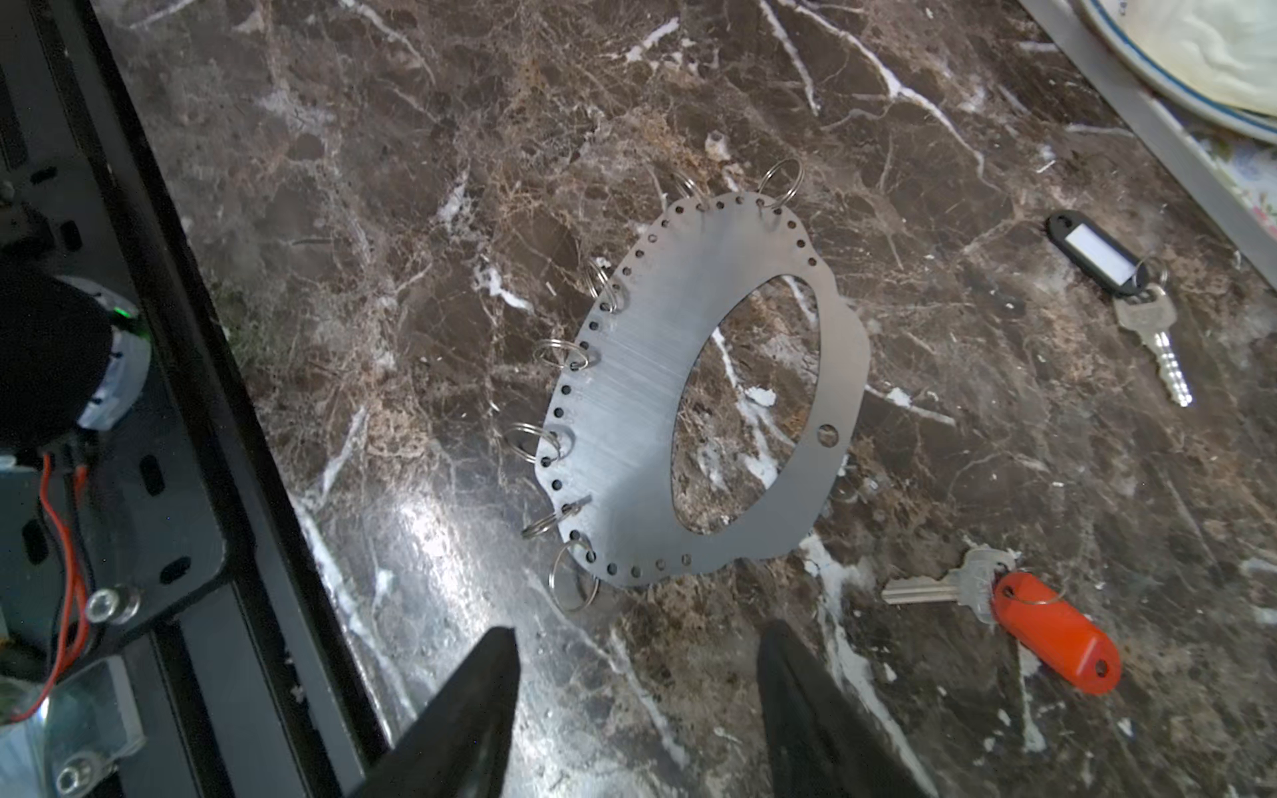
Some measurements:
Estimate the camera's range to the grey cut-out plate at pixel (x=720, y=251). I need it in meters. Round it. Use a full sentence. The camera is separated from the grey cut-out plate at pixel (x=720, y=251) by 0.20 m.
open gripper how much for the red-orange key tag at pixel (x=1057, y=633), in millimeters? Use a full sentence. A gripper closing on the red-orange key tag at pixel (x=1057, y=633) needs an opening of about 21 mm.
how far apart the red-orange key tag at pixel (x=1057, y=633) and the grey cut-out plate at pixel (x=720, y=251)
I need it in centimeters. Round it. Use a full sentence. The distance of the red-orange key tag at pixel (x=1057, y=633) from the grey cut-out plate at pixel (x=720, y=251) is about 19 cm.
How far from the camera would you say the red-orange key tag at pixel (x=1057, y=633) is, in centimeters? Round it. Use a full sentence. The red-orange key tag at pixel (x=1057, y=633) lies at roughly 16 cm from the camera.
